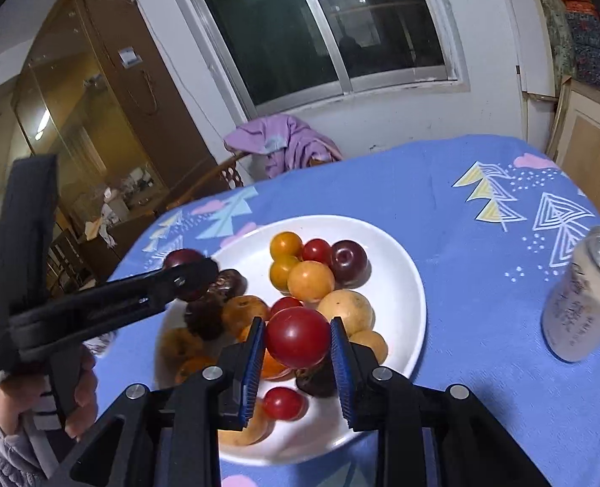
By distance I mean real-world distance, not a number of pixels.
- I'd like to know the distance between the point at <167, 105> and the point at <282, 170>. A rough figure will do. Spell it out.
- seventy-three centimetres
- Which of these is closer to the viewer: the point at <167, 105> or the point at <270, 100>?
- the point at <167, 105>
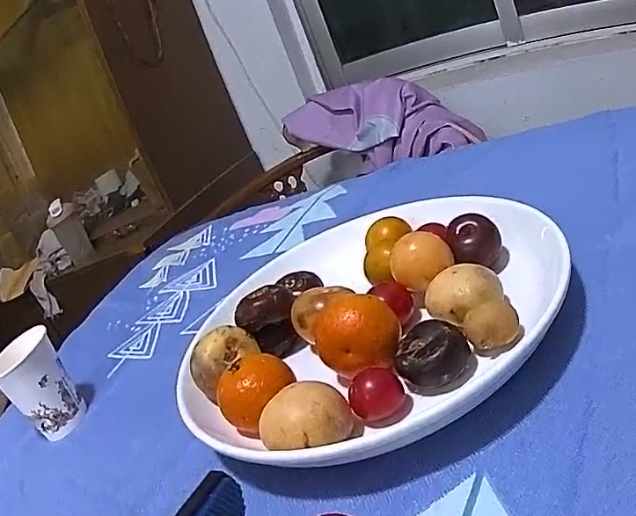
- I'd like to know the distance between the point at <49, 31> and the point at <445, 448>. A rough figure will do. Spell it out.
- one hundred fifty-one centimetres
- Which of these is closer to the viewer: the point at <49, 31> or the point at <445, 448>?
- the point at <445, 448>
